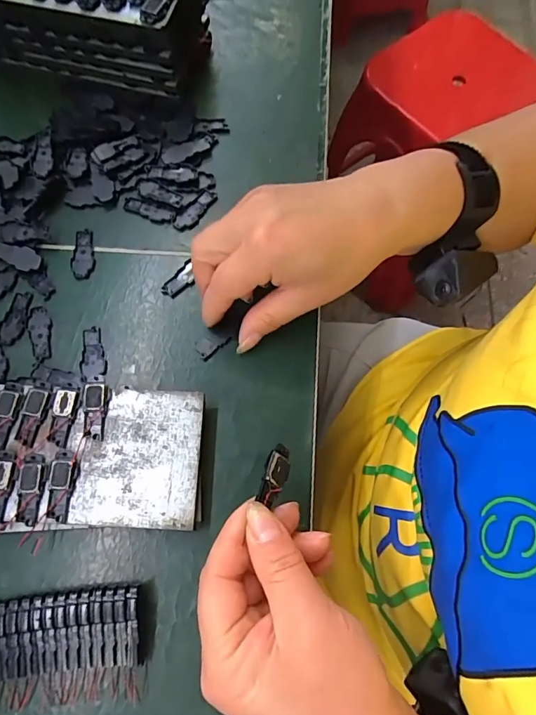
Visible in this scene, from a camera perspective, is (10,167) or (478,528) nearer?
(478,528)

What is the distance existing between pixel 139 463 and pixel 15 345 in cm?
12.6

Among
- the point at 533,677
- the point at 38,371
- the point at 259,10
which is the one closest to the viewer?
the point at 533,677

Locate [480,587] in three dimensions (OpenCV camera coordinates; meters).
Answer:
(0.101, 0.112, 0.203)

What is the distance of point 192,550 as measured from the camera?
24.2 centimetres

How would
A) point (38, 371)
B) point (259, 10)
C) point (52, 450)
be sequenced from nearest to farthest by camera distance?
point (52, 450), point (38, 371), point (259, 10)

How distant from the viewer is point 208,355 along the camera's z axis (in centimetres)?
28.2

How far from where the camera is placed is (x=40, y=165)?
330mm

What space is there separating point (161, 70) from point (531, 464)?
367 millimetres

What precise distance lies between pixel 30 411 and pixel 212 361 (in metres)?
0.114

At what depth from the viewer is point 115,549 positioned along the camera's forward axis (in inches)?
9.44

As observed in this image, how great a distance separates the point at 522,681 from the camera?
0.559 feet

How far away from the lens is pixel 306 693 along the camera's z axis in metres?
0.153

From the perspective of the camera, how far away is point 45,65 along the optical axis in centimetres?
37.0

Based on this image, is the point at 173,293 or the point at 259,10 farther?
the point at 259,10

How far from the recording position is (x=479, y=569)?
207mm

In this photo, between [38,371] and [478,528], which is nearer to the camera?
[478,528]

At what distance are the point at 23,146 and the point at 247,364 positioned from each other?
0.253 meters

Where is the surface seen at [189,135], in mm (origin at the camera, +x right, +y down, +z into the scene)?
(-63, -170, 347)

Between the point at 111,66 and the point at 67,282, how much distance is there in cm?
18.1

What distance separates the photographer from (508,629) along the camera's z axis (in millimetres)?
185

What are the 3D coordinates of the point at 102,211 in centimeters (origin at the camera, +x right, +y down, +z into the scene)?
(-12.5, -10.7, 32.6)

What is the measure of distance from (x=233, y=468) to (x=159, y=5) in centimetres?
31.8
